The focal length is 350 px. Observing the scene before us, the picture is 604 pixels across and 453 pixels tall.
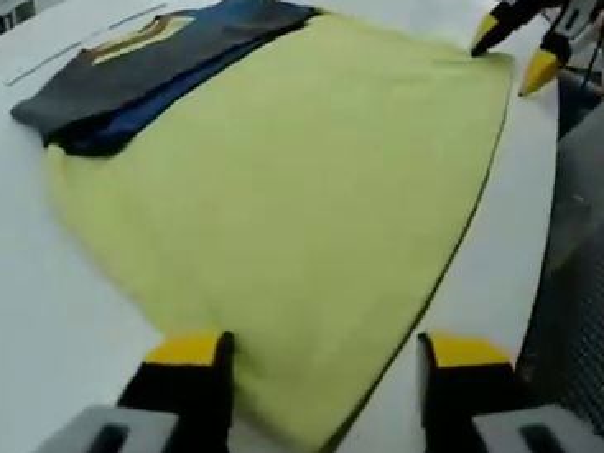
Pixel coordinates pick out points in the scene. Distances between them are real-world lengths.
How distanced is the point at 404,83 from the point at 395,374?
225 mm

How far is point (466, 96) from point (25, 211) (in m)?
0.34

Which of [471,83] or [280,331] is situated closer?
[280,331]

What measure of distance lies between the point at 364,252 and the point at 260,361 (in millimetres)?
68

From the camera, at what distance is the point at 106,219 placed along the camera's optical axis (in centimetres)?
17.3

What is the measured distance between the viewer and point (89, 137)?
0.699 feet

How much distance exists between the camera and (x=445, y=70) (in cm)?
27.6

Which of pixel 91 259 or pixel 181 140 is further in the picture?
pixel 181 140

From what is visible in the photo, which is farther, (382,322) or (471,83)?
(471,83)

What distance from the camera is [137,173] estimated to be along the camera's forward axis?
0.642 ft

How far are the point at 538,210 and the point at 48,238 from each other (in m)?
0.29

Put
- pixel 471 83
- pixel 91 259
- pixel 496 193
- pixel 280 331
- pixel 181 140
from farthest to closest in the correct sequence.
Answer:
pixel 471 83 → pixel 181 140 → pixel 496 193 → pixel 91 259 → pixel 280 331

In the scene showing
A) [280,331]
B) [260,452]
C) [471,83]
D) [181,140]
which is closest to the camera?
[260,452]

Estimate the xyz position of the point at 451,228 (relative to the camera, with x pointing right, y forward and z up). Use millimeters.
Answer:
(77, 167, -2)

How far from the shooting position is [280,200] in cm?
18.1

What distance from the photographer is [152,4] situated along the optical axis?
47.6 centimetres

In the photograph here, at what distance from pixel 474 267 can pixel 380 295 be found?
0.165 ft

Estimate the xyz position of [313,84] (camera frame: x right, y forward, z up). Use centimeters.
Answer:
(0.8, 25.5, 11.0)

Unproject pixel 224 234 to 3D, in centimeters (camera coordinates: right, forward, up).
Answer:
(-3.8, 16.8, -0.4)

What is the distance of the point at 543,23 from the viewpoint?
43.8cm

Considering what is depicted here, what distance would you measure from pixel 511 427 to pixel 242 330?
106mm

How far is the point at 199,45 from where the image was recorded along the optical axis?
1.008 ft

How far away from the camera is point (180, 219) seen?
0.17 meters
